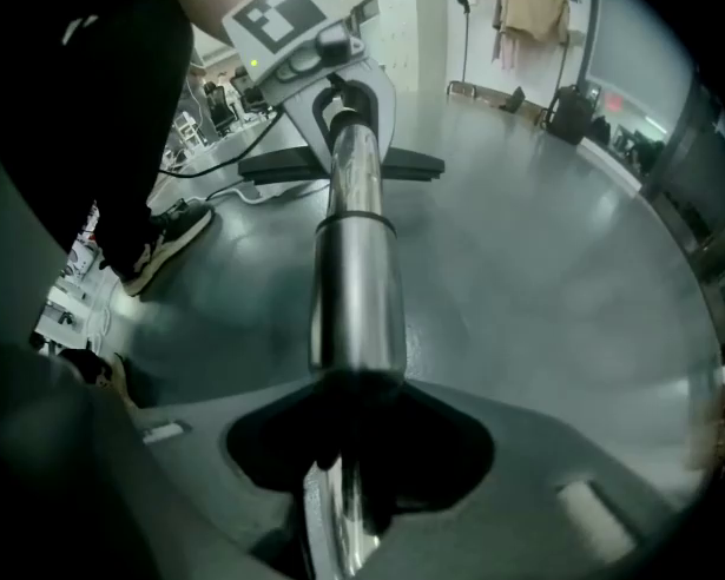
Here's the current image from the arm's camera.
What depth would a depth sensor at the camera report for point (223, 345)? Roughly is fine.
Point (223, 345) sits 18 cm from the camera.
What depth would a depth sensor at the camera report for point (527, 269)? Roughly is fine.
Point (527, 269) sits 19 cm from the camera.
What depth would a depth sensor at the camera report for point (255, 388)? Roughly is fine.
Point (255, 388) sits 16 cm from the camera.
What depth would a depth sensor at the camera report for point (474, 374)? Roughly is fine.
Point (474, 374) sits 15 cm from the camera.
